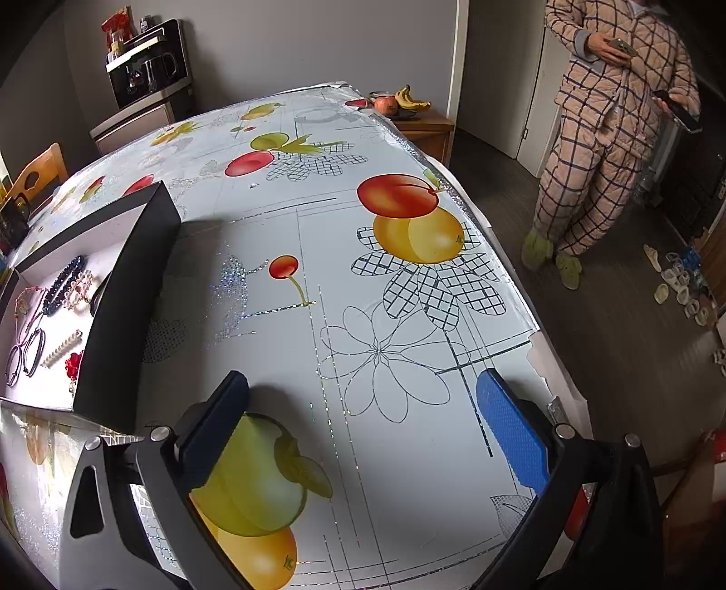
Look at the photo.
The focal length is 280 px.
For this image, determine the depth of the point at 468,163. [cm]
167.8 centimeters or so.
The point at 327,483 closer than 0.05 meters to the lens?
no
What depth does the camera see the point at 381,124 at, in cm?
I'd estimate 28.2 centimeters.
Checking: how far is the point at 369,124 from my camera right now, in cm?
I'd say 28.7 centimeters.
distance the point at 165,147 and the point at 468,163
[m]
It comes to 1.860 meters.
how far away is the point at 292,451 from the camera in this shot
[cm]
That's 9.8 centimeters.
